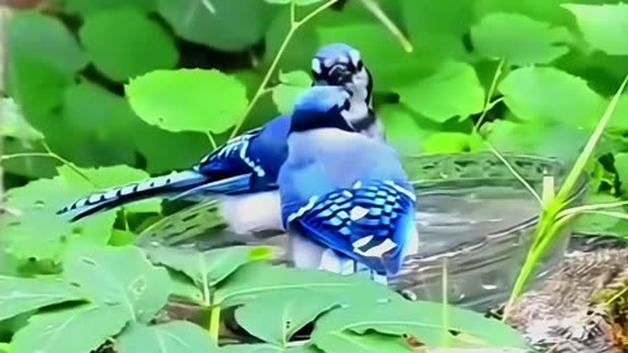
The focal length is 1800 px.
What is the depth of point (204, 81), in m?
1.429
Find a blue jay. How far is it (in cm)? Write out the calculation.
Position in the image: (249, 158)
Edges: (68, 218), (372, 88)
Apparent size = √((372 - 68)² + (218 - 88)²) = 331 px
Real size ≈ 23.9 cm
Distance = focal length · real size / apparent size = 1800 · 23.9 / 331 = 130.0 cm
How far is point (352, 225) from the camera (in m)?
1.254
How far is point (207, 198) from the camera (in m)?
1.327
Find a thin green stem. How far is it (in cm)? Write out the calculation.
Position in the image: (489, 94)
Edges: (474, 132), (503, 59)
Apparent size = √((503 - 474)² + (132 - 59)²) = 79 px
Real size ≈ 6.4 cm
Distance = focal length · real size / apparent size = 1800 · 6.4 / 79 = 145.8 cm
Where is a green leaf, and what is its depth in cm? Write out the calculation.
Position in the image: (411, 323)
Edges: (317, 323), (523, 339)
Apparent size = √((523 - 317)² + (339 - 323)²) = 207 px
Real size ≈ 13.0 cm
Distance = focal length · real size / apparent size = 1800 · 13.0 / 207 = 113.0 cm
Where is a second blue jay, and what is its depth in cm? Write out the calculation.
Position in the image: (343, 191)
Edges: (306, 92), (377, 280)
Apparent size = √((377 - 306)² + (280 - 92)²) = 201 px
Real size ≈ 14.1 cm
Distance = focal length · real size / apparent size = 1800 · 14.1 / 201 = 126.3 cm
